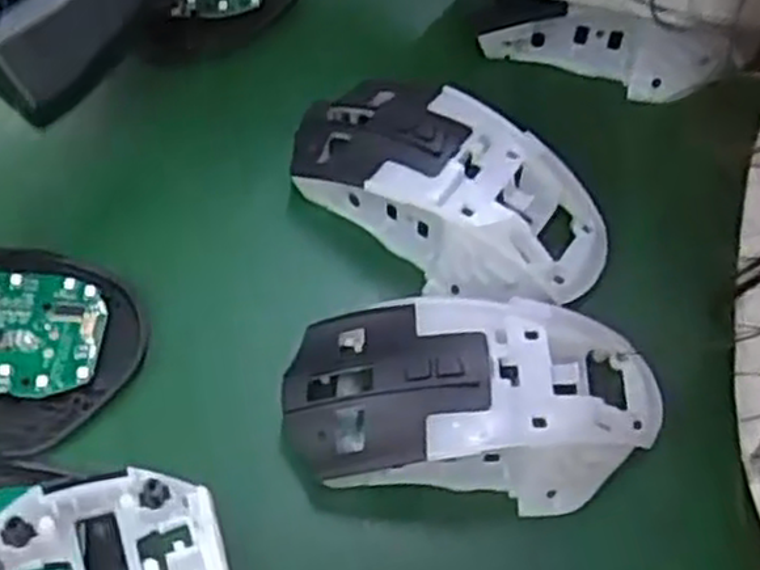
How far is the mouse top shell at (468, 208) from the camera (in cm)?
32.2
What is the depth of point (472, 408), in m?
0.265
